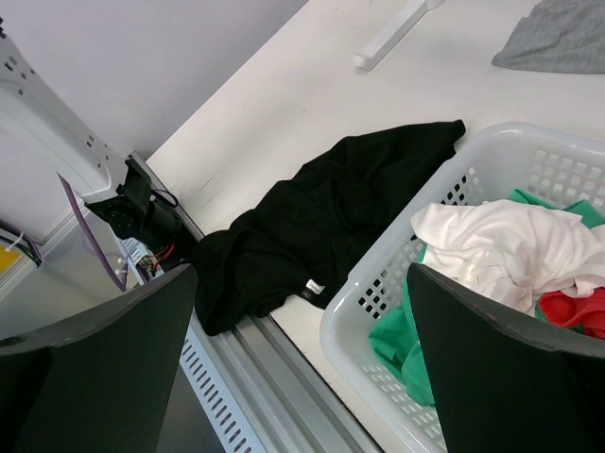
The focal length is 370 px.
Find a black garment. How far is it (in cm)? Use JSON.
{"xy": [318, 221], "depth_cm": 42.6}
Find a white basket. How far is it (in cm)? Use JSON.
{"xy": [560, 167], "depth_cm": 30.5}
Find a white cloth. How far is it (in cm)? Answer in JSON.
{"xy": [513, 252], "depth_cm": 24.0}
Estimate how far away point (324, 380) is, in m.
0.391
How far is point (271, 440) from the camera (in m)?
0.380
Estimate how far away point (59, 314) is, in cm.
64.4
